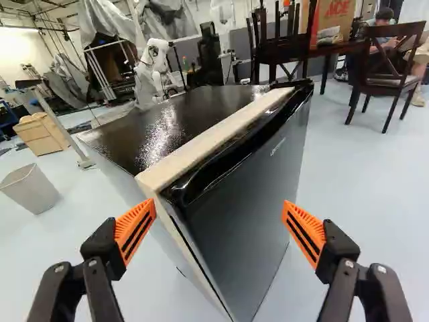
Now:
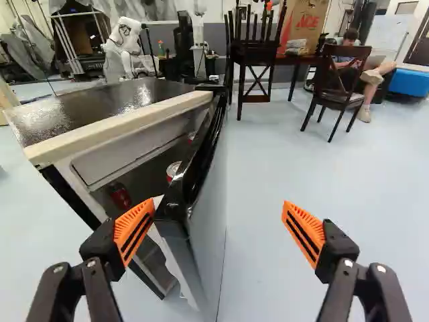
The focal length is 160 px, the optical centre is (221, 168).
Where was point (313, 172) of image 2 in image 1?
[376, 170]
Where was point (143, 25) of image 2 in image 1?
[170, 43]
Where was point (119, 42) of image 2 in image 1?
[150, 63]
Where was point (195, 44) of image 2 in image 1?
[222, 52]
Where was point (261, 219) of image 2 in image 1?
hidden
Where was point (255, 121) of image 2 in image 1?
hidden
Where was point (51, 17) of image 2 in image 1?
[84, 51]
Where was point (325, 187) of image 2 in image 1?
[396, 186]
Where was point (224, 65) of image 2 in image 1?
[248, 69]
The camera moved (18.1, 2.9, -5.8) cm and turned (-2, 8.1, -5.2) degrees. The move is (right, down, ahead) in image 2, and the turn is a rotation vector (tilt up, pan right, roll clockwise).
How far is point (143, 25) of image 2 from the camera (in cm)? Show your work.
Same point in image 1: (170, 43)
Lens distortion: too large to triangulate
Estimated depth ~ 185.4 cm
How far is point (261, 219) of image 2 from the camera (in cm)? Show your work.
Same point in image 1: hidden, so can't triangulate
Estimated depth ~ 103.6 cm
